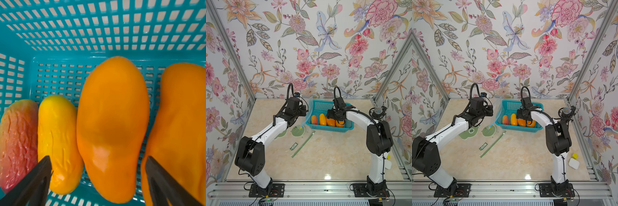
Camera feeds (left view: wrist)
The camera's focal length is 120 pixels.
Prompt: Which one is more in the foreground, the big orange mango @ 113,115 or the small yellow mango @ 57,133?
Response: the big orange mango

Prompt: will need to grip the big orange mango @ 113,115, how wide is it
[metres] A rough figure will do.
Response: 0.07 m

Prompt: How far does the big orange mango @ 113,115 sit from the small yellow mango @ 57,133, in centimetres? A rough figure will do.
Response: 7 cm

